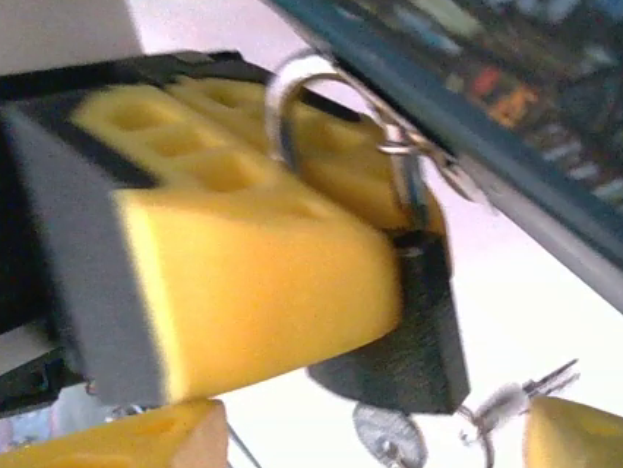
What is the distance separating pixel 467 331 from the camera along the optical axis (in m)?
0.218

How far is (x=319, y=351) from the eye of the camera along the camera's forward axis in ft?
0.282

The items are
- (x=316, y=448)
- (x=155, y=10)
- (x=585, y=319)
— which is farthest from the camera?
(x=155, y=10)

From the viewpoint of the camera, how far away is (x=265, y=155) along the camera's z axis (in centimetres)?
9.4

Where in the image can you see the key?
[385,436]

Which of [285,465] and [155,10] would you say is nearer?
[285,465]

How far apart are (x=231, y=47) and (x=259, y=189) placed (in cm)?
27.3

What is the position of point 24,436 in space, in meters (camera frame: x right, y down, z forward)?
(-0.324, 0.229, 0.687)

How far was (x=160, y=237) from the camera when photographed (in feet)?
0.264

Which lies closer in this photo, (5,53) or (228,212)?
(228,212)

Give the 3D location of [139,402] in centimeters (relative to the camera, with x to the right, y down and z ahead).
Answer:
(-2.9, 2.9, 10.2)

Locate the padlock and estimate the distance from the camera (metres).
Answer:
(408, 338), 0.087 metres

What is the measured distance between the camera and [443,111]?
0.072 metres

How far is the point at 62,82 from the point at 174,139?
0.042 meters

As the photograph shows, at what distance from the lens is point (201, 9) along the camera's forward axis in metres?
0.360

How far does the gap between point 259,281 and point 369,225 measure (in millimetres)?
17

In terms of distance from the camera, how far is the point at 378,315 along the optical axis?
0.084 meters

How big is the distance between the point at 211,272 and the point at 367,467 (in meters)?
0.234

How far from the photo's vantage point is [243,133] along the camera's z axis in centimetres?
10.1
